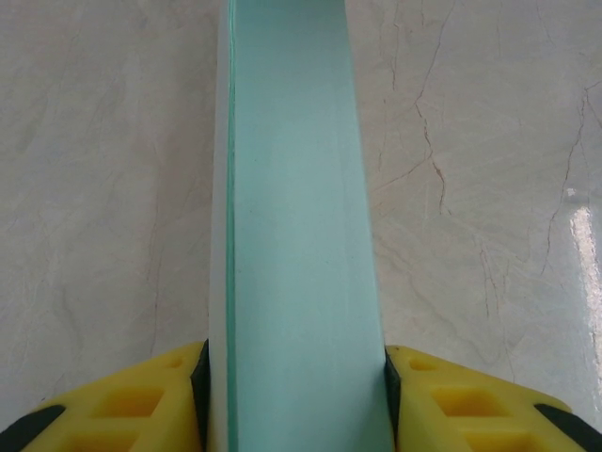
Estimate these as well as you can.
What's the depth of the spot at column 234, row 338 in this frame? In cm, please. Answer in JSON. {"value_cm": 8.0}
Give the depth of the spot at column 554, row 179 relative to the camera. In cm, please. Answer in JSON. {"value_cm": 18.1}
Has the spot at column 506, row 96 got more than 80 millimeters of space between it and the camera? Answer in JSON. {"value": true}
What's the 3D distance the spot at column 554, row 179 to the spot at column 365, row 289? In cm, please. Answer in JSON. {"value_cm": 15.3}
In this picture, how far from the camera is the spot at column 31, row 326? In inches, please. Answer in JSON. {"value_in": 8.5}
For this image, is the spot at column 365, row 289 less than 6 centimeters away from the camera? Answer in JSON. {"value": false}
